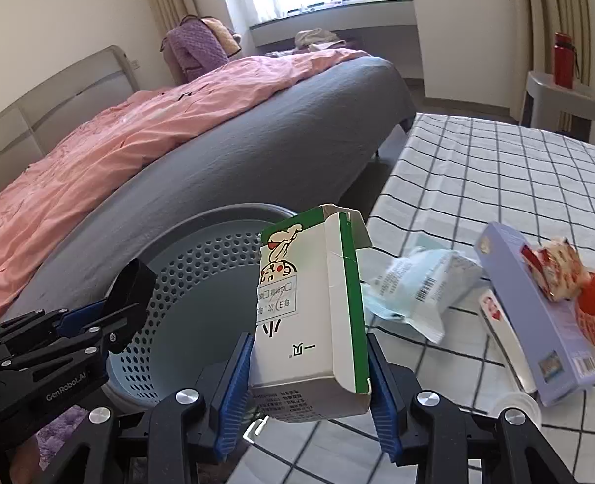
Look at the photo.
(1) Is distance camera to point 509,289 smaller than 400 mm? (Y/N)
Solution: Y.
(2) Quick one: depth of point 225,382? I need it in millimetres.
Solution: 83 mm.
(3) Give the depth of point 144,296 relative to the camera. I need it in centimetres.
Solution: 19.6 cm.
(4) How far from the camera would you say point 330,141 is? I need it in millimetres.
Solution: 702 mm.
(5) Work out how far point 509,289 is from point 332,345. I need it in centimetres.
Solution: 16.7 cm.
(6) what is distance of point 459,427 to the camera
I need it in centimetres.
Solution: 5.6 cm.
